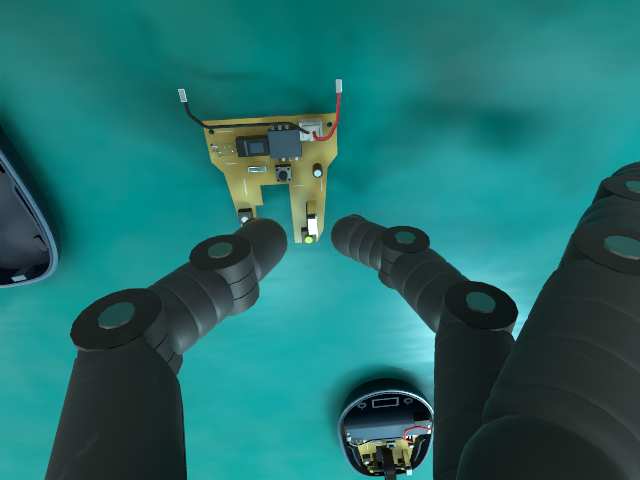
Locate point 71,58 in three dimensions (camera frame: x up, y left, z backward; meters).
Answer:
(0.060, 0.083, -0.118)

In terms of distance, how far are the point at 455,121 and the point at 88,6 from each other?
0.128 m

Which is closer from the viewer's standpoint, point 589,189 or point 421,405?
point 589,189

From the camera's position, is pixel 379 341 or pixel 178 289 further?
pixel 379 341

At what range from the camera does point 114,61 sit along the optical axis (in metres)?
0.119

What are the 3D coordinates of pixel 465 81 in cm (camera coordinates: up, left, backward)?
(5.6, -5.2, -12.6)

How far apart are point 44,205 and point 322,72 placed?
0.394ft

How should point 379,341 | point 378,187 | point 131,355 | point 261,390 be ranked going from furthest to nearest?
point 261,390, point 379,341, point 378,187, point 131,355

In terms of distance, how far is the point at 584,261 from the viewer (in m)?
0.066

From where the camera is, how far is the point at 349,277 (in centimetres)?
17.3

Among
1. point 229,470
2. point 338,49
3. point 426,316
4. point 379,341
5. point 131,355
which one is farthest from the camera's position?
point 229,470

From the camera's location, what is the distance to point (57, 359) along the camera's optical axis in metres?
0.199

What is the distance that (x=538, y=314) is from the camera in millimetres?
60

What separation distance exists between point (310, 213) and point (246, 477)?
25.3 centimetres

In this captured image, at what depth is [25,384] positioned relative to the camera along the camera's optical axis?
210mm

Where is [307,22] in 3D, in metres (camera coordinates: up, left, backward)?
(0.070, 0.004, -0.114)

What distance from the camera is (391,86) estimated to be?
126 millimetres

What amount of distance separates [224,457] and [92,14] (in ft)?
0.916

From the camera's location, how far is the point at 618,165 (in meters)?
0.145

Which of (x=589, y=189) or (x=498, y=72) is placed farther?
(x=589, y=189)

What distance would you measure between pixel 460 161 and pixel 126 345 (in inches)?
5.13

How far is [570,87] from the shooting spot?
12.8cm
